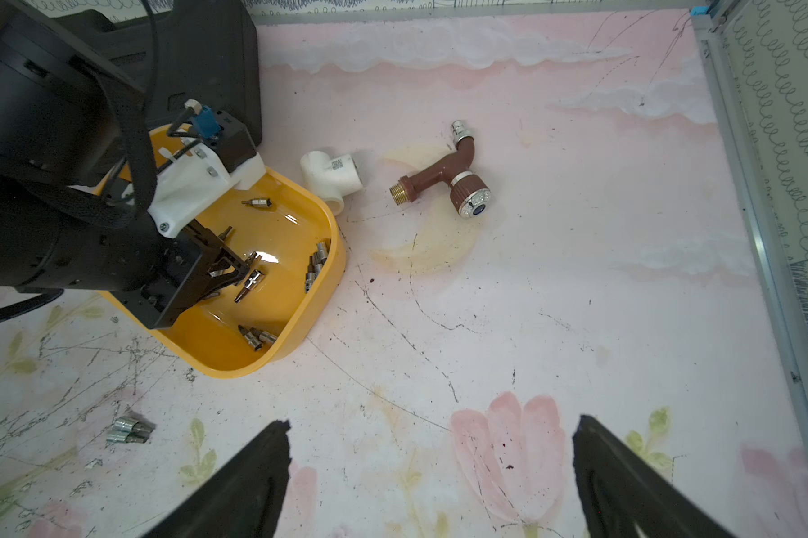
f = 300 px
Q1. Estimate how far the brown tap seen at 469,192 sits to the left or right of the gripper tips. (Unit: centimeters)
A1. right: 3.9 cm

Q2. How far forward along the gripper's pointing direction does the brown tap seen at 469,192 sit relative to the gripper's fingertips (centimeters)?
A2. 23.4 cm

